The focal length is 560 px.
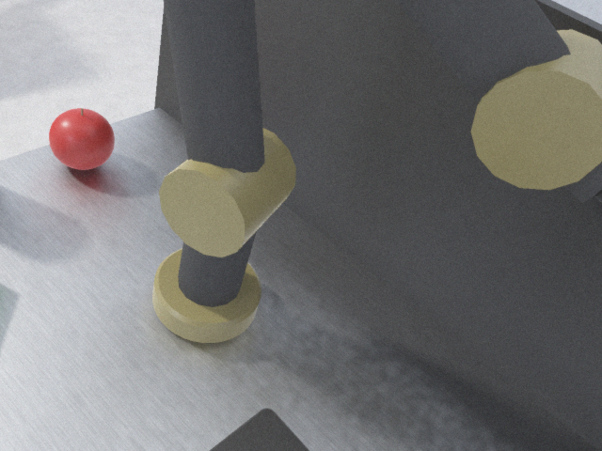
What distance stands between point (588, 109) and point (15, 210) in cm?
61.4

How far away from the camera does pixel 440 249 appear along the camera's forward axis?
66.5cm

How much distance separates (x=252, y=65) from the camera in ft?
1.472

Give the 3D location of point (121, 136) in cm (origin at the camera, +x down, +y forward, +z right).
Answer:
(-13.2, 82.4, -26.5)

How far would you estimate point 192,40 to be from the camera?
419 millimetres

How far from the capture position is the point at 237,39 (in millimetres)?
426

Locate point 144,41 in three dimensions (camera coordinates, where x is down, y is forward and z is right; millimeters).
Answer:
(-809, 2451, -689)

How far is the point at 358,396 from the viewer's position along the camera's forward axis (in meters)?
0.609

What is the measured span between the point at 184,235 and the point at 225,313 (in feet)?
0.388

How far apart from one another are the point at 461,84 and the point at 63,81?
189.5cm

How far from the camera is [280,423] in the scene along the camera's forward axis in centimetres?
55.0

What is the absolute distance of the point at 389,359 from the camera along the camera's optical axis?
656 mm

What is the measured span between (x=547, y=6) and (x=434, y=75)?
0.407 feet

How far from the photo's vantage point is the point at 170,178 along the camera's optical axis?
489 millimetres

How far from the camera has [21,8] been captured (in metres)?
2.389

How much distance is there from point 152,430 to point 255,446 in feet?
0.320

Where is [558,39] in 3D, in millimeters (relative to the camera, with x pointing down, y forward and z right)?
(-130, 398, 180)

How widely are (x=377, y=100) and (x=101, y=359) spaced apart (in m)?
0.407
